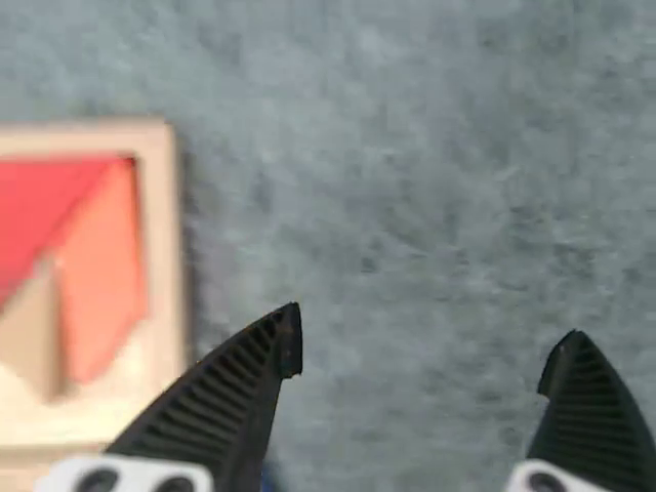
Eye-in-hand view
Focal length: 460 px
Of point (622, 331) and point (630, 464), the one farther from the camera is point (622, 331).
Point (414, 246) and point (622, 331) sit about 8 cm from each other.
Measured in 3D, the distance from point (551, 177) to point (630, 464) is 10 cm.
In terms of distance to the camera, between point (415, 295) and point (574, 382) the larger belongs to point (415, 295).
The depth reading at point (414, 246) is 16 cm.
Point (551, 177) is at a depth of 16 cm.
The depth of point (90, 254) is 15 cm.
